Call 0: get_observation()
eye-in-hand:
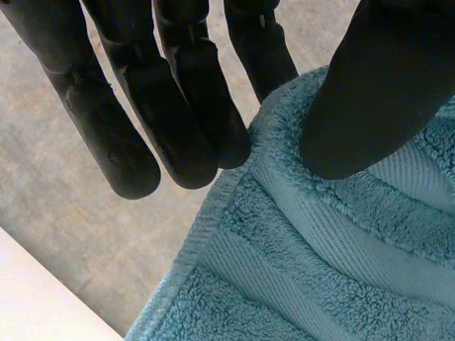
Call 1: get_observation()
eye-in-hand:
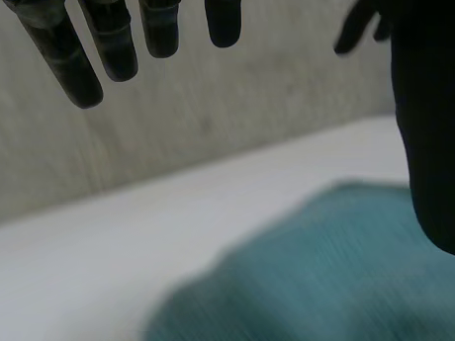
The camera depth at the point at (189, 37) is 0.683 m.
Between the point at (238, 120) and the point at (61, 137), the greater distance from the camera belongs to the point at (238, 120).
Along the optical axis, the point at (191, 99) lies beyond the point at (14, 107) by 0.126 m.
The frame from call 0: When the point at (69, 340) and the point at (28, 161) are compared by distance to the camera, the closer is the point at (69, 340).
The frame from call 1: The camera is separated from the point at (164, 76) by 0.672 m.
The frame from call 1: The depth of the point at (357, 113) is 0.896 m.
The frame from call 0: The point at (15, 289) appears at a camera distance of 0.533 m.
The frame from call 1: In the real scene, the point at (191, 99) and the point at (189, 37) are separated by 0.103 m, point to point.
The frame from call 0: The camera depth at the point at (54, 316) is 0.551 m.
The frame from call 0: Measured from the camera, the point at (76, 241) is 0.651 m away.
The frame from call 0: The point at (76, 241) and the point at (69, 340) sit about 0.169 m from each other.
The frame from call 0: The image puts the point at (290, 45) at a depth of 0.669 m.
